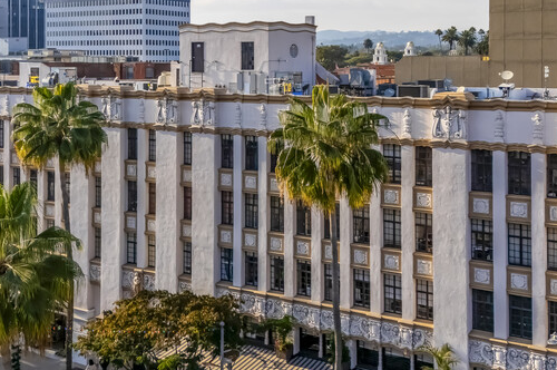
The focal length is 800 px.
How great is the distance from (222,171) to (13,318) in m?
19.3

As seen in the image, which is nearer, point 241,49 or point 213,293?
point 213,293

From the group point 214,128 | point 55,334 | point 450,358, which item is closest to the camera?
point 450,358

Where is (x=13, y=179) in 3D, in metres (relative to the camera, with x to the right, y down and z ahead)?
(-17.09, -0.32, 51.83)

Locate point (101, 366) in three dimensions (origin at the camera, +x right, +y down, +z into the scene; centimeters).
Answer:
(-1043, 1068, 4676)

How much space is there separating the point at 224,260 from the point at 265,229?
3451 millimetres

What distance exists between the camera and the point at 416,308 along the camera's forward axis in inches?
1427

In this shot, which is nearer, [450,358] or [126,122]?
[450,358]

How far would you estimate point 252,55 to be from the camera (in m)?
51.2

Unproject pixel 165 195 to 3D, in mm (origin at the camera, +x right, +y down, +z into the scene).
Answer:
(-6206, 587, 44053)

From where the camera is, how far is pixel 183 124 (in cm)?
4352

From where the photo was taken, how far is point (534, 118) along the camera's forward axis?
32.9 meters

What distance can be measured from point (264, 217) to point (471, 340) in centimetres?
1197

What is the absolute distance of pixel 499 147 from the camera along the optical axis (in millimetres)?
33691

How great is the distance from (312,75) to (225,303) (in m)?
21.1

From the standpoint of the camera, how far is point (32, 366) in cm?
4805

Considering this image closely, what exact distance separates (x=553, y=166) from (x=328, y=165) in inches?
369

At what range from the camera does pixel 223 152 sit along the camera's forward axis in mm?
42320

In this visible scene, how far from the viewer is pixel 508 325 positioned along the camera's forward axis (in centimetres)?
3363

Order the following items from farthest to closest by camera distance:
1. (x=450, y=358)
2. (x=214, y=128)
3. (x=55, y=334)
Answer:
(x=55, y=334) → (x=214, y=128) → (x=450, y=358)

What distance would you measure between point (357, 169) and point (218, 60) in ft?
76.9

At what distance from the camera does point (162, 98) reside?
44163 mm

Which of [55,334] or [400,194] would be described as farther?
[55,334]
